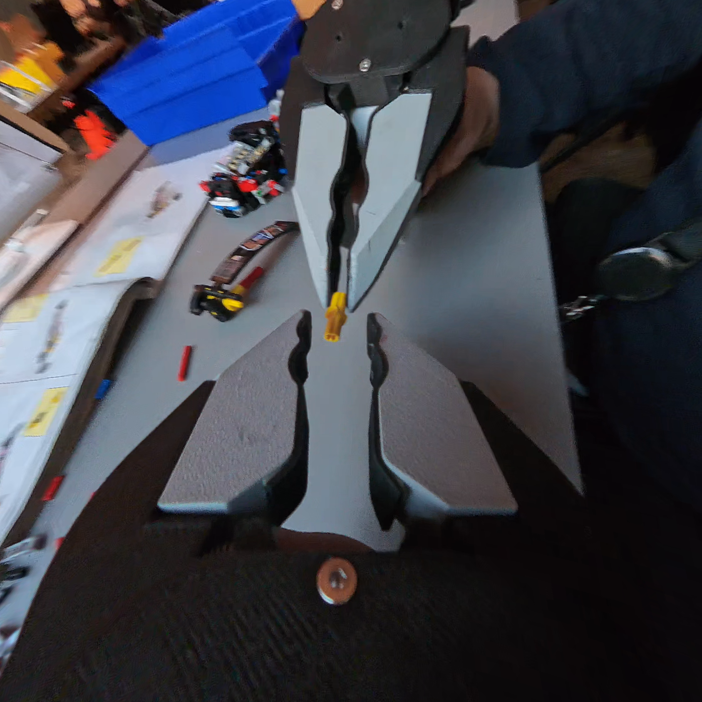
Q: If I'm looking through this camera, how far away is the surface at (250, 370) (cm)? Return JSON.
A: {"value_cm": 9.7}
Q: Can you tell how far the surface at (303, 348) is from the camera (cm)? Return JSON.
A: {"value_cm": 11.0}
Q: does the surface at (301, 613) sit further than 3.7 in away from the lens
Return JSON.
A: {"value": false}
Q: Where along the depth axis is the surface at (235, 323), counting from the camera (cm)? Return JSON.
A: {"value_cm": 26.3}
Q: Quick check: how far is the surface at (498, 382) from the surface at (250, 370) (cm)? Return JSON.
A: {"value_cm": 13.1}
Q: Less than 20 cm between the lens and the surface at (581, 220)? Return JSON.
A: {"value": false}
